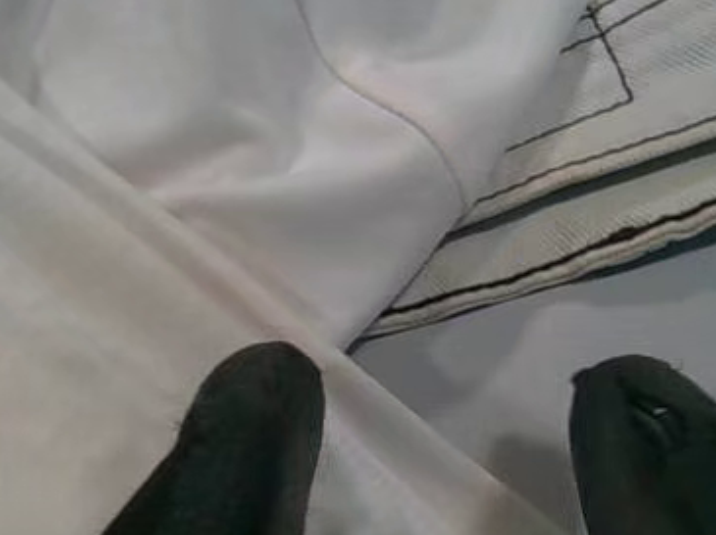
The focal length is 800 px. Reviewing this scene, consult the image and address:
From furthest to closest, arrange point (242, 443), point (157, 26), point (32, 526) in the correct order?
point (157, 26)
point (32, 526)
point (242, 443)

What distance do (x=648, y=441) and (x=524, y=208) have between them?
0.216ft

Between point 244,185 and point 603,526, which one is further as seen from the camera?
point 244,185

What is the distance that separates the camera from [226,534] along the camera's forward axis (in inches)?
2.53

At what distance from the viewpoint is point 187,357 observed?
121 mm

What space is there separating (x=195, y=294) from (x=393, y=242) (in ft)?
0.11

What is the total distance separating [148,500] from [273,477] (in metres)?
0.01

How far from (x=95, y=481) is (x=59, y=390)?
0.01 meters

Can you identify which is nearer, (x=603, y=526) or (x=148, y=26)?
(x=603, y=526)

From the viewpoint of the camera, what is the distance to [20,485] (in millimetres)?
108

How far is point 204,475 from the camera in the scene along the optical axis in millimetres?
71

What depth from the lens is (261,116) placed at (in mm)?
128

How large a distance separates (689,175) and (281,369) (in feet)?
0.25

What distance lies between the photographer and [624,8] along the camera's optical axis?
14.3 centimetres

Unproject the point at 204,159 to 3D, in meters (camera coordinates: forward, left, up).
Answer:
(0.130, 0.024, 0.017)

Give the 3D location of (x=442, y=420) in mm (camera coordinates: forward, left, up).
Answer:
(126, -13, -25)

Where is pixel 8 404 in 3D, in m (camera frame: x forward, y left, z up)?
(0.115, 0.050, -0.020)

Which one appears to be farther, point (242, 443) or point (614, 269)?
point (614, 269)

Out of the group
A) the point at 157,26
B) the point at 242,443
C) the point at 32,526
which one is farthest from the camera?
the point at 157,26

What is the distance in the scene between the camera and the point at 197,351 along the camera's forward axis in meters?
0.12

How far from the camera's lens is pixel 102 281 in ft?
0.41

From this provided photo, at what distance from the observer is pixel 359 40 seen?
134 millimetres

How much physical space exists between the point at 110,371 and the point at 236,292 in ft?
0.07
